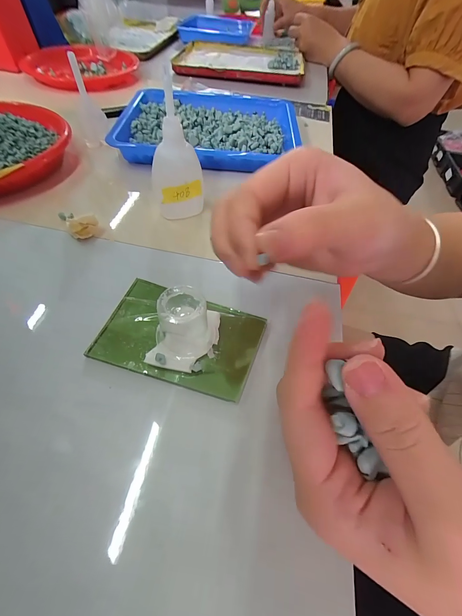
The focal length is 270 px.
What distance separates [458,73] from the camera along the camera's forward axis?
0.455 meters

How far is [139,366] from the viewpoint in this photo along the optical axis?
0.546 ft

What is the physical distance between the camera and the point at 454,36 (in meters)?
0.421

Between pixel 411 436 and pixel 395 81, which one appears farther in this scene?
pixel 395 81

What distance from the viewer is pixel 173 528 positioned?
12.8 centimetres

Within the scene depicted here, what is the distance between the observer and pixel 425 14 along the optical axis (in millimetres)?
434

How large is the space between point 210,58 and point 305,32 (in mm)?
197

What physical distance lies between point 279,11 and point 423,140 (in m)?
0.455

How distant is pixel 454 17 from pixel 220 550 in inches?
28.27

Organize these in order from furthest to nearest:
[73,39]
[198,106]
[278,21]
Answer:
[278,21], [73,39], [198,106]

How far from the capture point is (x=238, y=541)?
12.5cm

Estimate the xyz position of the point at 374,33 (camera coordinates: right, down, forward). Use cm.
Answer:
(28.3, -54.2, 52.6)

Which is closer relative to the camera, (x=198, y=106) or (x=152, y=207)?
(x=152, y=207)

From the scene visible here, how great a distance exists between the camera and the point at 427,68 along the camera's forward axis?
45.1cm

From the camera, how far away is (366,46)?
1.785ft

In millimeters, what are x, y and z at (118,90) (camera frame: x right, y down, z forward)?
(-180, -346, 425)

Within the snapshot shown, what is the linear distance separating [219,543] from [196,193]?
0.815 ft

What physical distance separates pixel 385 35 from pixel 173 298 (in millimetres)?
723

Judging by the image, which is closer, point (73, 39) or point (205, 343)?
point (205, 343)

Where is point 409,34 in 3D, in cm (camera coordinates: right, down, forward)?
(30.8, -47.3, 46.0)

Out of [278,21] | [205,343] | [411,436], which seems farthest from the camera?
[278,21]

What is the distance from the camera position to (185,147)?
0.702 feet

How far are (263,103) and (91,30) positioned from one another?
1.223 ft
